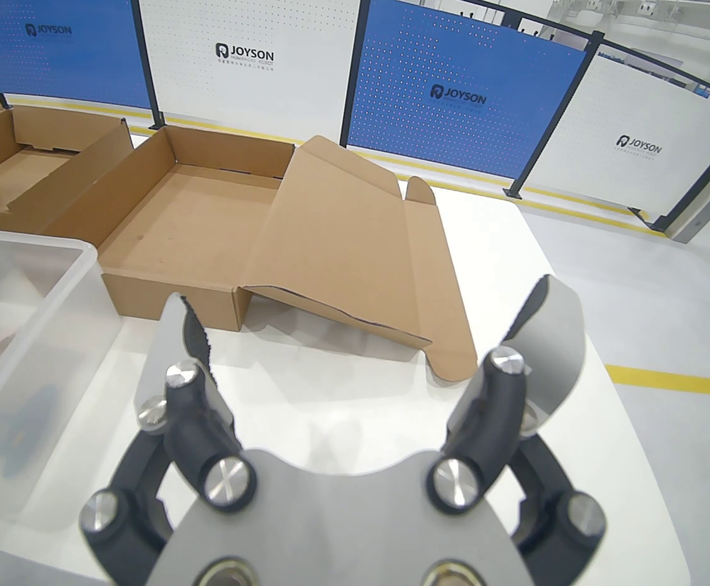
depth of the point at (446,241)
Roughly is fine. Use a full sentence.
The point at (446,241) has a depth from the camera of 48 centimetres.
For this image, determine the depth of the table at (349,370). Roughly is fine. Use a full sentence.
The table at (349,370) lies at roughly 31 centimetres from the camera.
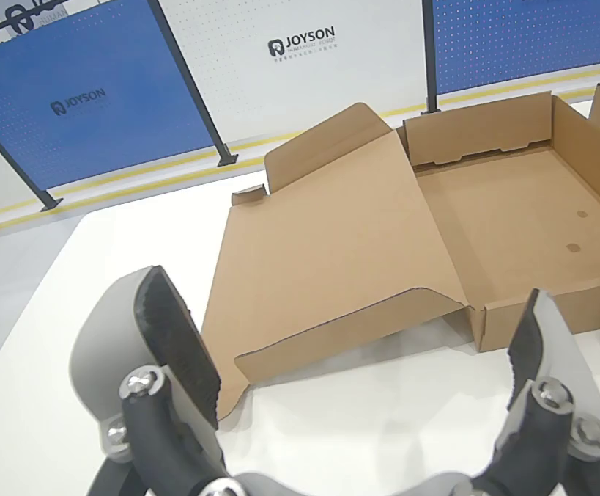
depth of the point at (257,84)
Roughly is fine. Use a full sentence.
The point at (257,84) has a depth from the camera of 236 centimetres.
For this image, determine the depth of the point at (465,75). Roughly is fine. Use a full sentence.
The point at (465,75) lies at roughly 222 centimetres from the camera.
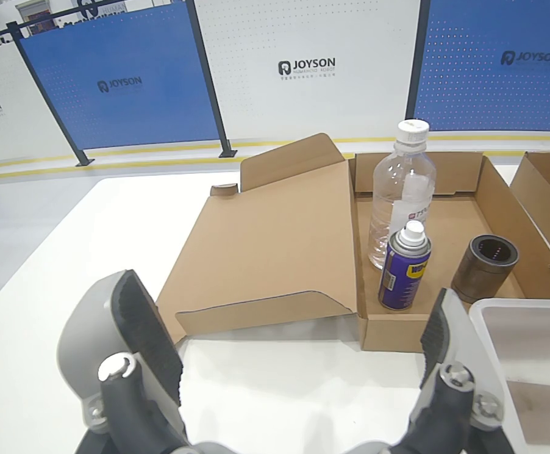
depth of the black cylinder at (485,266)
Roughly is fine. Use a full sentence.
The black cylinder at (485,266) has a depth from the camera of 29 centimetres.
For this image, determine the depth of the blue spray can at (407,270). Roughly is fine. Use a full sentence.
The blue spray can at (407,270) lies at roughly 29 centimetres from the camera.
